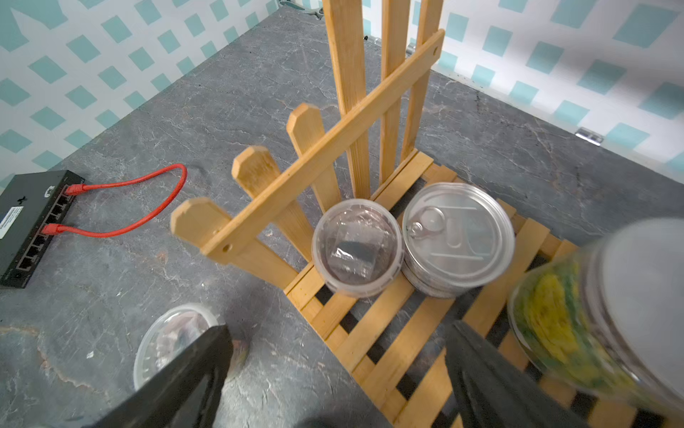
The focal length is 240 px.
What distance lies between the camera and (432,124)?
326 mm

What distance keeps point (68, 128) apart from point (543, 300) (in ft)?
2.338

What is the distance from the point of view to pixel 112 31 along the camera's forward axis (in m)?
0.409

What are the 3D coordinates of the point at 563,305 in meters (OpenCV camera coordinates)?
(0.129, 0.052, 0.136)

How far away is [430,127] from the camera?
1.065 feet

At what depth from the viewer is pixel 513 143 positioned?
295 millimetres

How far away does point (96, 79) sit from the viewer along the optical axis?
42.8cm

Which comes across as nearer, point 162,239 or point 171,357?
point 171,357

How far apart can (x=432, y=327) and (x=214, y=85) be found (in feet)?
1.612

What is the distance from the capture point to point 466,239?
0.175 meters

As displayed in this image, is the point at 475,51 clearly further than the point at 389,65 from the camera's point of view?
Yes

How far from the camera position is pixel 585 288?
0.123 m

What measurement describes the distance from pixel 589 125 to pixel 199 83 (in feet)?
2.012

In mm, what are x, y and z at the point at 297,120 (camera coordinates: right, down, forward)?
(-21, -43, 126)

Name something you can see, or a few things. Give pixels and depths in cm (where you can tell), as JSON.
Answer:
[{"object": "tin can", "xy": [458, 239], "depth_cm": 17.6}, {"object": "clear cup", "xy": [357, 246]}, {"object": "white-lidded jar", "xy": [592, 315], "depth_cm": 11.8}]

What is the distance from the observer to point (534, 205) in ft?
0.847

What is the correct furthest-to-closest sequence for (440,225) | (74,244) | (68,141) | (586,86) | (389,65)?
1. (68,141)
2. (74,244)
3. (586,86)
4. (440,225)
5. (389,65)

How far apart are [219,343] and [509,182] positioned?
1.028 ft
